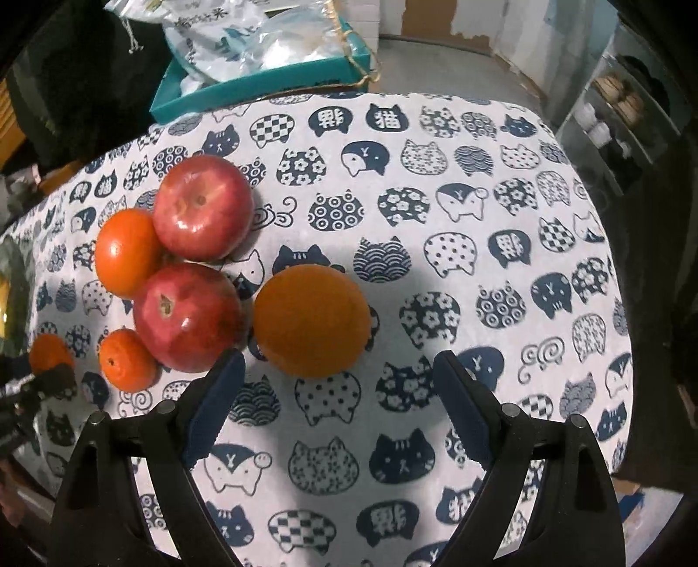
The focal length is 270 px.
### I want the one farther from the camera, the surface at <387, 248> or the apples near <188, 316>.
The more distant is the surface at <387, 248>.

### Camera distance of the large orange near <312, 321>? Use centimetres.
Estimated at 12.5 centimetres.

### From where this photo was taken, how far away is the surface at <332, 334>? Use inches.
4.9 inches from the camera.

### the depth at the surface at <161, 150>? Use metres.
Maybe 0.205 metres.

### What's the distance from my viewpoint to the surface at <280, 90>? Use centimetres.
I'd estimate 31.8 centimetres.

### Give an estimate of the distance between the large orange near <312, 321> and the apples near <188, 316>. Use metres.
My estimate is 0.064 metres.

